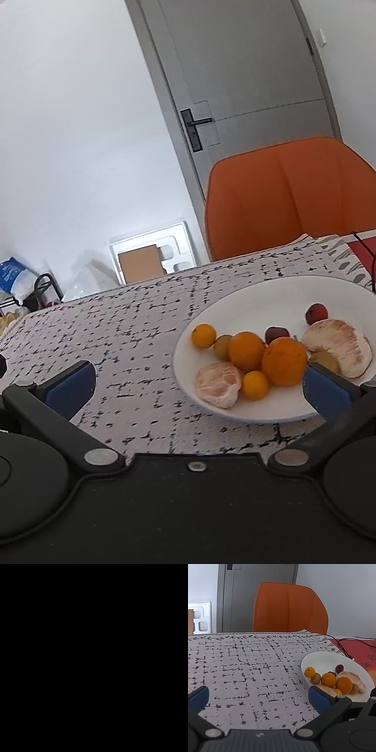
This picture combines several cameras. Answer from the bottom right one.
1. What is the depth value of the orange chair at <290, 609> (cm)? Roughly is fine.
87 cm
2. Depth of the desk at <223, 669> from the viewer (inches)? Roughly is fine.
14 in
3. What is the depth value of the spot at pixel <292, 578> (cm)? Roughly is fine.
170 cm
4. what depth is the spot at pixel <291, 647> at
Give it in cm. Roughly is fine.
50 cm
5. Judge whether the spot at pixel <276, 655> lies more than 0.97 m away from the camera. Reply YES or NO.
NO
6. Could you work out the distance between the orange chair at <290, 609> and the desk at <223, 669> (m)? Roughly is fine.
0.63 m
